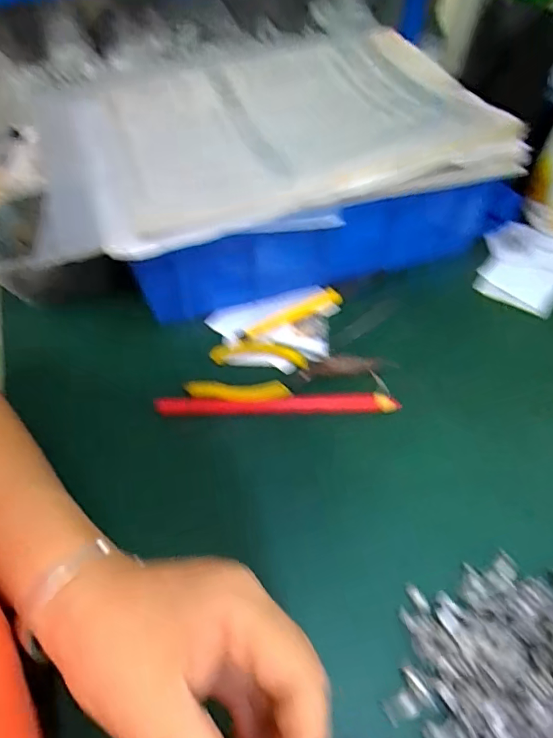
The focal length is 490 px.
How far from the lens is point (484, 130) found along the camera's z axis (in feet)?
1.08

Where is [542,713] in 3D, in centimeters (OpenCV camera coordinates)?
(11.8, 15.3, 21.7)

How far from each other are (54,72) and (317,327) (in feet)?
8.22

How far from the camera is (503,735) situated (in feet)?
0.71

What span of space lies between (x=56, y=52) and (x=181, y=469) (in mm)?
2459

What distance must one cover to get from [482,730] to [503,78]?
42.1 centimetres

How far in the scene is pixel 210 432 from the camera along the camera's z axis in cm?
33.7

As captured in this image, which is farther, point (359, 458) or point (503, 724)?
point (359, 458)

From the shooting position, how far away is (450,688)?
0.776ft

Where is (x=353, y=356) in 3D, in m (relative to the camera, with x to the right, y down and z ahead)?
(0.056, -0.009, 0.355)

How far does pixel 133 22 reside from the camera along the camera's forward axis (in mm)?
2204

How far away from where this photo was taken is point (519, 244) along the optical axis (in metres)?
0.42

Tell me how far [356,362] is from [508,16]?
0.26 meters

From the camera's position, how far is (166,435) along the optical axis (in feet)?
1.11

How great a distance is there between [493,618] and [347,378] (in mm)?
164

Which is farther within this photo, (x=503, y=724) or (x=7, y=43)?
(x=7, y=43)

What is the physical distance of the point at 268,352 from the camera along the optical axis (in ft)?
1.19

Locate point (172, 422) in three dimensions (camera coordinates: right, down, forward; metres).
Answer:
(-0.072, 0.037, 0.338)

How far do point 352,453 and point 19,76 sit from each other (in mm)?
2609

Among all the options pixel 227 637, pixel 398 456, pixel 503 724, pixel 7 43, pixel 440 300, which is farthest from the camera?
pixel 7 43

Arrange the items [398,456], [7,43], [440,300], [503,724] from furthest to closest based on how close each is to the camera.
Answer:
1. [7,43]
2. [440,300]
3. [398,456]
4. [503,724]

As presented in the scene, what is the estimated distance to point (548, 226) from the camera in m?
0.41

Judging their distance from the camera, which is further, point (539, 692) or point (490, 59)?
point (490, 59)
